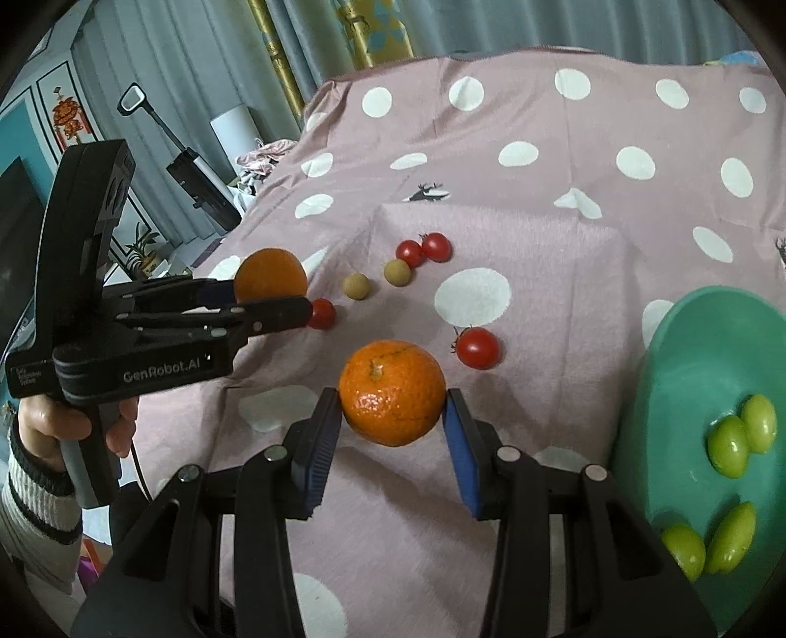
Pushing the tomato @ (476, 346) to the white cylinder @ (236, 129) moves it, in depth from the camera, farther
Horizontal move in the image needed to bring the white cylinder to the tomato @ (476, 346): right.
Looking at the image, the white cylinder is positioned relative to the tomato @ (476, 346) in this vertical direction: up.
